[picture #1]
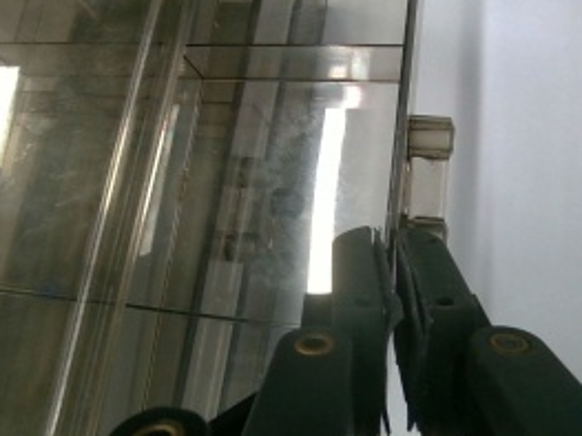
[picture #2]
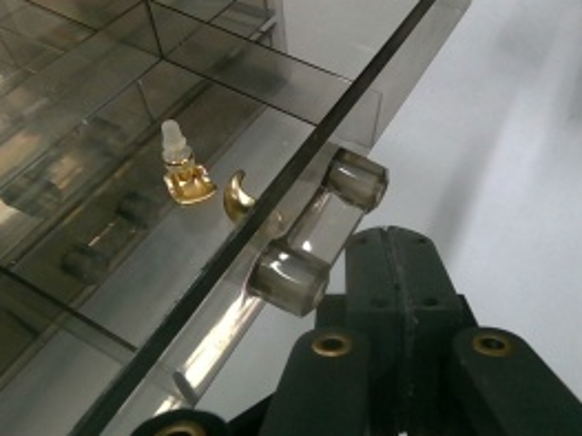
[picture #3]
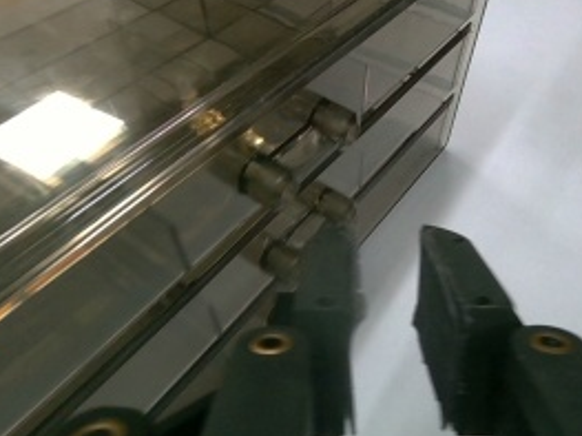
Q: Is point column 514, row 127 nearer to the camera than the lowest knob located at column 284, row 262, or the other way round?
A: the lowest knob located at column 284, row 262
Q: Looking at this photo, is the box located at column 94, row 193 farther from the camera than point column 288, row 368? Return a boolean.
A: true
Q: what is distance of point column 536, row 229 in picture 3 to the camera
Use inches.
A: 8.1 inches
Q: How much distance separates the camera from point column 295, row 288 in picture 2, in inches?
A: 3.4 inches
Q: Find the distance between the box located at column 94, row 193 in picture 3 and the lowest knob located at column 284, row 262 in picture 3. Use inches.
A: 2.4 inches
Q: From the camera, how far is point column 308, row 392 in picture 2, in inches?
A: 2.4 inches
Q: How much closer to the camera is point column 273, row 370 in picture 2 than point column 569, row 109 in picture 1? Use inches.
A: 1.5 inches
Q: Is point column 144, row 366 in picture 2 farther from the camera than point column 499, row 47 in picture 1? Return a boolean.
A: false
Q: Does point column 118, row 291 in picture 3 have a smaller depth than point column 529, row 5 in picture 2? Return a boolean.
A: true
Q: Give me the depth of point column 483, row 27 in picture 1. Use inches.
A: 8.3 inches
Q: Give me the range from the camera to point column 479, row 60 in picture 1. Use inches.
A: 8.2 inches
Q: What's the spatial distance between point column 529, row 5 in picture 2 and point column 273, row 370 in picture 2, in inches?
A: 10.3 inches
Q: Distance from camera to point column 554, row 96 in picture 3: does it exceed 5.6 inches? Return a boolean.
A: true
